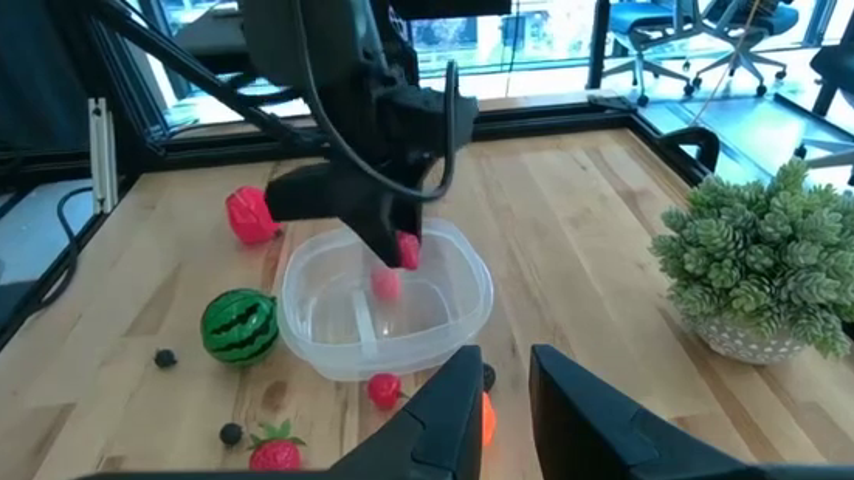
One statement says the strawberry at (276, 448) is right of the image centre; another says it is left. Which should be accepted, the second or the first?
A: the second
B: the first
A

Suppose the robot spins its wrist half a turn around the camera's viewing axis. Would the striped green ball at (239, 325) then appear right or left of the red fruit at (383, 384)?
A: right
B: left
A

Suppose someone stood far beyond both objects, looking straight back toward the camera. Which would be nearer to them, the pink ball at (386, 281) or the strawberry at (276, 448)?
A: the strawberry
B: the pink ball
B

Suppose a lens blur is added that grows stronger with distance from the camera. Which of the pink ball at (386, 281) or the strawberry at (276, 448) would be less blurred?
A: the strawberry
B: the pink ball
A

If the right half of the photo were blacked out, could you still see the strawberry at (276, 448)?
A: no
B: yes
B

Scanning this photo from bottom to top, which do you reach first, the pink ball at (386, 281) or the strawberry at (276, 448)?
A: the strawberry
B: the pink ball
A

